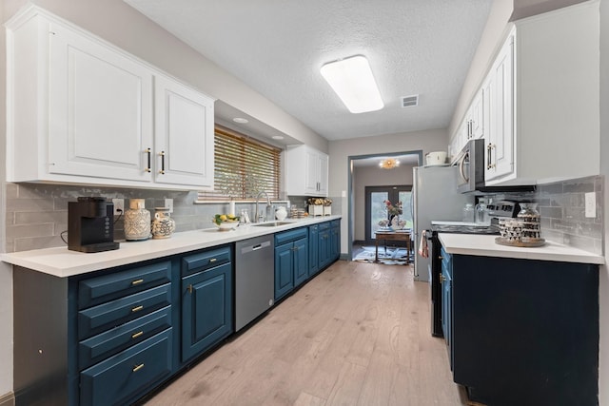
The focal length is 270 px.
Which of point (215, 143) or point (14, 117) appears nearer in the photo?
point (14, 117)

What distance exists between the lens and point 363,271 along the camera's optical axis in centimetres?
434

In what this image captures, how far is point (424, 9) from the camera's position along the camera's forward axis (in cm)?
181

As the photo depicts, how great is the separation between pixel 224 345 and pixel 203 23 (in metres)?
2.46

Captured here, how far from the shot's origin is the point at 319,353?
79.0 inches

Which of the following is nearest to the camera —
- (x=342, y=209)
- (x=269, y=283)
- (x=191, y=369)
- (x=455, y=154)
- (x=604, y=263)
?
(x=604, y=263)

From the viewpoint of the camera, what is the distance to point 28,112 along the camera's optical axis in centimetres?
137

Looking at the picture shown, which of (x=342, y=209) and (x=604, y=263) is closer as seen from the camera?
(x=604, y=263)

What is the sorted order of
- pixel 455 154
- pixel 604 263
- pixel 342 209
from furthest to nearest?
1. pixel 342 209
2. pixel 455 154
3. pixel 604 263

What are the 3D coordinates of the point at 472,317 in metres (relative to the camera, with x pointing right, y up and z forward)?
(0.94, -0.64, 1.48)

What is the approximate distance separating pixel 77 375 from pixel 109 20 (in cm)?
199

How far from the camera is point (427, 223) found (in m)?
3.78

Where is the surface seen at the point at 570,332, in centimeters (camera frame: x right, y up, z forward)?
(133, -65, 132)

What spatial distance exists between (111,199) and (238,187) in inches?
63.5

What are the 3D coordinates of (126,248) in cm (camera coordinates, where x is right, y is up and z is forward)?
(-106, -27, 157)

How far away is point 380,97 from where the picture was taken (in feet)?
10.3

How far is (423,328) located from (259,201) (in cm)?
245

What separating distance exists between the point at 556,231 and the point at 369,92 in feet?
6.92

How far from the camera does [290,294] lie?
3.25 metres

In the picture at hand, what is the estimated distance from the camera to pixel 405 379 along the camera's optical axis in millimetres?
1703

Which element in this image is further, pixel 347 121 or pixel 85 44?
pixel 347 121

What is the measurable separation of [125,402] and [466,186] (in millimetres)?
2801

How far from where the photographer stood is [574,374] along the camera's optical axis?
1.31 m
